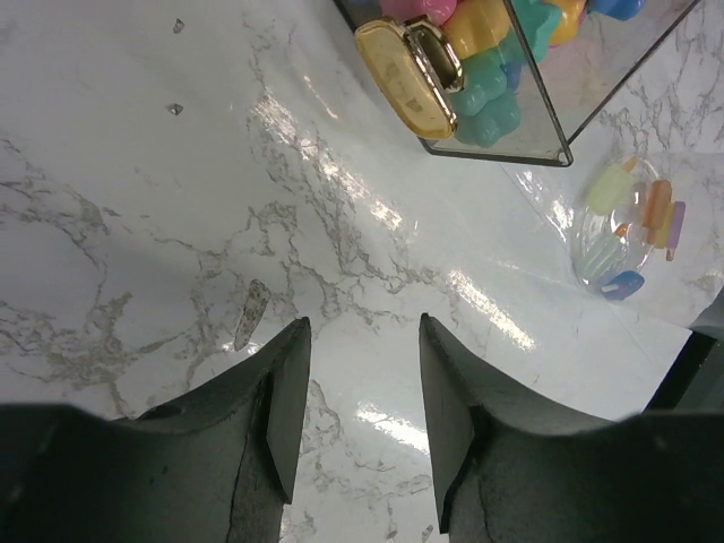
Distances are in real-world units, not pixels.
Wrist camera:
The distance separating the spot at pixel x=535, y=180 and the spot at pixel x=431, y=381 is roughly 13 cm.
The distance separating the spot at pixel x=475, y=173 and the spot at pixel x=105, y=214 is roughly 14 cm.
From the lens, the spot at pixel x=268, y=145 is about 15 cm away.
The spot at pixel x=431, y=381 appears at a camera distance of 12 cm.
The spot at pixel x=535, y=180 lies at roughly 21 cm from the camera.
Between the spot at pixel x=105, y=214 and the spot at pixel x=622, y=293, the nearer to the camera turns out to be the spot at pixel x=105, y=214.
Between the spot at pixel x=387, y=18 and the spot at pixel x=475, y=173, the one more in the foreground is the spot at pixel x=387, y=18.
